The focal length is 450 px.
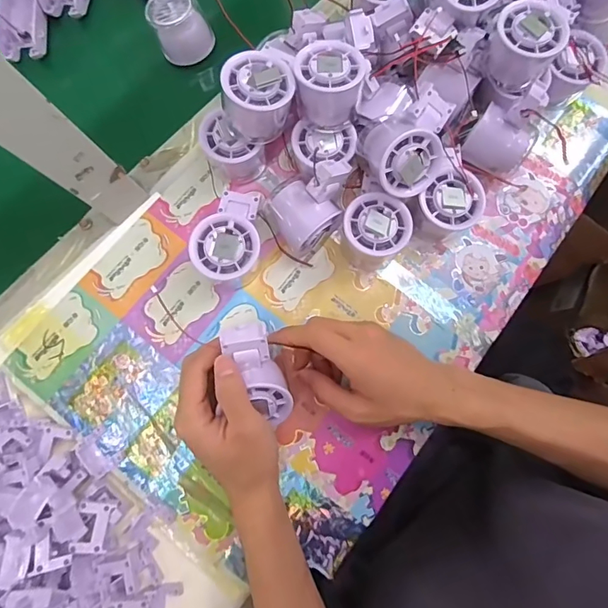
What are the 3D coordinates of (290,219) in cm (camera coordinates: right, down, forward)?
(-1.2, -7.7, 39.3)

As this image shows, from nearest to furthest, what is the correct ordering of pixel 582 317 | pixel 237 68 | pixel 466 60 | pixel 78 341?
pixel 237 68
pixel 466 60
pixel 78 341
pixel 582 317

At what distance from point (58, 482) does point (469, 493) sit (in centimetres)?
35.1

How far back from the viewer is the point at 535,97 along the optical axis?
1.190ft

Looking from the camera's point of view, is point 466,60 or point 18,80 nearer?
point 18,80

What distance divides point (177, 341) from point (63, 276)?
125 mm

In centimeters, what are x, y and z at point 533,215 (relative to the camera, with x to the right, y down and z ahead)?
(22.7, -9.0, 43.5)

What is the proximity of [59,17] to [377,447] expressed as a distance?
0.575 m

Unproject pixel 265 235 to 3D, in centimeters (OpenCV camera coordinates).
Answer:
(-3.7, -6.9, 43.1)

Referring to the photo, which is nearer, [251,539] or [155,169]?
[251,539]

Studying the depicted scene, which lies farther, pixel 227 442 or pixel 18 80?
pixel 227 442

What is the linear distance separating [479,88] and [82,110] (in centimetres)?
42.1

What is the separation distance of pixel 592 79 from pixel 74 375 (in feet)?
1.797

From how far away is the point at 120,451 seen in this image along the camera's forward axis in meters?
0.410

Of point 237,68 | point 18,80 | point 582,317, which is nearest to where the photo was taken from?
point 18,80

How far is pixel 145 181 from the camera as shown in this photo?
44.3 cm

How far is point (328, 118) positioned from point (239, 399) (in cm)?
24.3

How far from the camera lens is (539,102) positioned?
36.4 centimetres

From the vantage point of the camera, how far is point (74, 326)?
41.9 centimetres

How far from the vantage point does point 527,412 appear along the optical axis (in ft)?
1.222

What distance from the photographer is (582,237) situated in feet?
2.252

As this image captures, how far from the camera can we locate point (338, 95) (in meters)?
0.355

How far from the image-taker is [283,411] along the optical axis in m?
0.380
